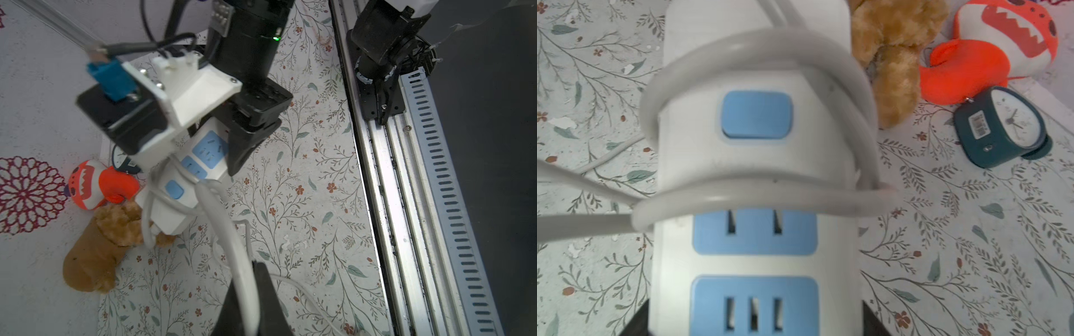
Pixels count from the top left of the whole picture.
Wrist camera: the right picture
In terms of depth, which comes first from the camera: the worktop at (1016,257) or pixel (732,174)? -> Pixel (732,174)
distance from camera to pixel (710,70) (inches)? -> 2.7 inches
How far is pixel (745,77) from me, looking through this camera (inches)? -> 3.1 inches
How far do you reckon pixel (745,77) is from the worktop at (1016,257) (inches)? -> 17.3 inches
